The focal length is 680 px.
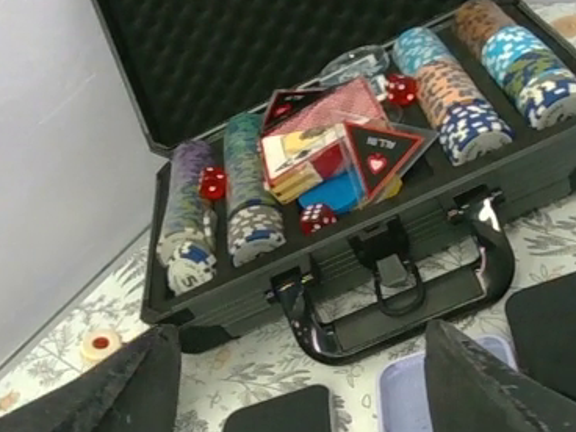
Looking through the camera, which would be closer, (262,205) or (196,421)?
(196,421)

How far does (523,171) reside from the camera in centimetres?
40.0

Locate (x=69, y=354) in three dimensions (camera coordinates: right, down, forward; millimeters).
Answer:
(-179, 114, 552)

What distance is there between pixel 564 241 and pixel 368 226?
0.12 m

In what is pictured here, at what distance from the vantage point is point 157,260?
488mm

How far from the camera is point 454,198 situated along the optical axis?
402 mm

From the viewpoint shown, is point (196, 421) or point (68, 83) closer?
point (196, 421)

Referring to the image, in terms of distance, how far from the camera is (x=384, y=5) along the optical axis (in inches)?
23.33

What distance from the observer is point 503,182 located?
403 millimetres

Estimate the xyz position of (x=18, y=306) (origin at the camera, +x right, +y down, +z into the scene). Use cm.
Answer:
(-26.9, 9.0, 67.6)

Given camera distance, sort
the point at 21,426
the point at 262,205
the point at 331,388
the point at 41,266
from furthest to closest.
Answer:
1. the point at 41,266
2. the point at 262,205
3. the point at 331,388
4. the point at 21,426

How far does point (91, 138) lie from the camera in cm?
68.9

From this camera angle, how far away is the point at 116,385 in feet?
0.35

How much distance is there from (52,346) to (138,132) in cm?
25.1

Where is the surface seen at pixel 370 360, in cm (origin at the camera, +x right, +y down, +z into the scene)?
(4.9, 8.7, 39.9)

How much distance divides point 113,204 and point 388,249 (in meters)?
0.39

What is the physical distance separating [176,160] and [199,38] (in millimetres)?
127

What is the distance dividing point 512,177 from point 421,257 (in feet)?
0.24

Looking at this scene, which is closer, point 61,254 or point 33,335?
point 33,335

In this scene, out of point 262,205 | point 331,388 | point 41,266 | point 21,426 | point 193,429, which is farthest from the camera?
point 41,266

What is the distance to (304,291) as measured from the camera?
0.41 m

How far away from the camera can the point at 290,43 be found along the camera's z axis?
0.61m

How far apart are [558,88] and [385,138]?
0.348 ft
